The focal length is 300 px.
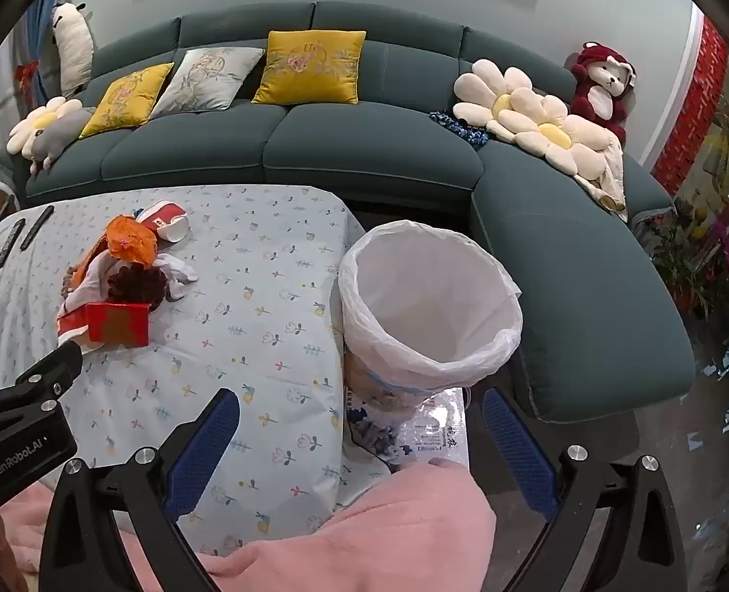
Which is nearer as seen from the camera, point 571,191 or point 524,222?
point 524,222

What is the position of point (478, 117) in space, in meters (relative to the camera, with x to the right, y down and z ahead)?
(0.499, -0.785, 1.086)

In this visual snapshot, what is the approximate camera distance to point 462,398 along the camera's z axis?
57.8cm

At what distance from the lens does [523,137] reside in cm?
99.9

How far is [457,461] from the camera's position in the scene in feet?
1.616

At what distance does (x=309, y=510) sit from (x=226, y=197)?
521mm

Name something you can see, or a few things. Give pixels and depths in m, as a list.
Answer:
- lined bin (429, 302): 0.559 m

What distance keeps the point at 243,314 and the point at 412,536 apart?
307 mm

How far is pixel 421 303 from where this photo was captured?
0.564 m

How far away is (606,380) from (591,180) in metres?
0.913

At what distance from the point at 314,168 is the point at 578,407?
3.030 ft

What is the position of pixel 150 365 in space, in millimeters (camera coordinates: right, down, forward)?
(-258, 81, 290)

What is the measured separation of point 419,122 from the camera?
97.7 cm

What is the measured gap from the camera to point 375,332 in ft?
1.056

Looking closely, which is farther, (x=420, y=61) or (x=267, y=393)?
(x=420, y=61)

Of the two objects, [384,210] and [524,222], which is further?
[384,210]

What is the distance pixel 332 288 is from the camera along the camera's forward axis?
399 mm

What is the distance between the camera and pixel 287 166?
851 mm
